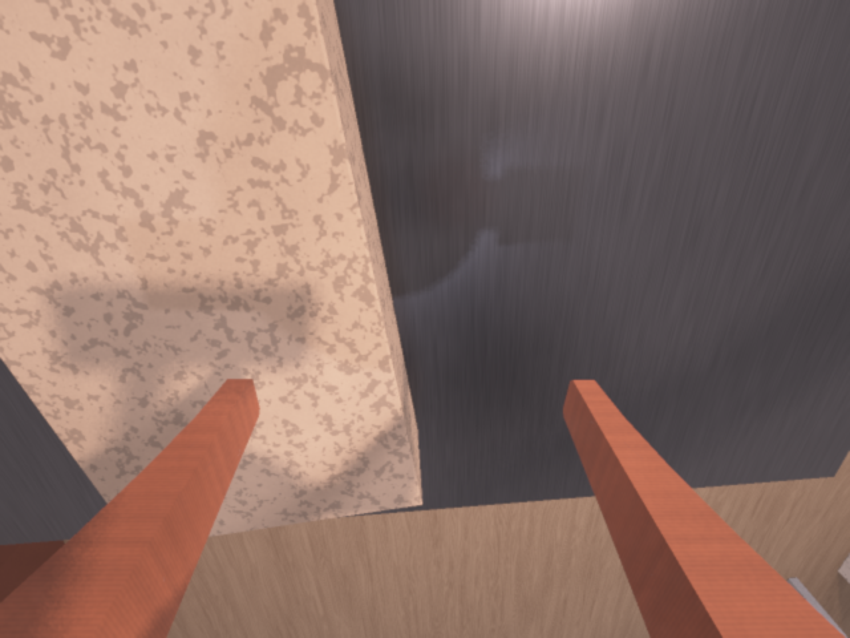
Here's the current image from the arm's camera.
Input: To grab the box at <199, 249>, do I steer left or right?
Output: Left.
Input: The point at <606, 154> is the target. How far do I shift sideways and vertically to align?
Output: Right: 7.9 centimetres / up: 3.9 centimetres.
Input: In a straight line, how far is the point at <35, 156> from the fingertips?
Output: 12.1 centimetres.
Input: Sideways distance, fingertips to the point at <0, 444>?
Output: Left: 21.8 centimetres.
